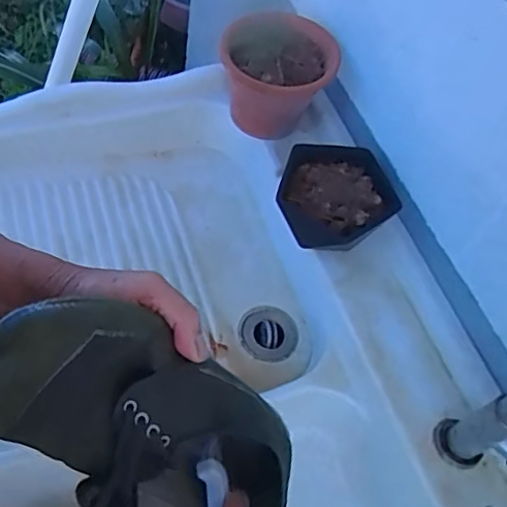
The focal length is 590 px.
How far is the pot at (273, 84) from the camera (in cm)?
69.9
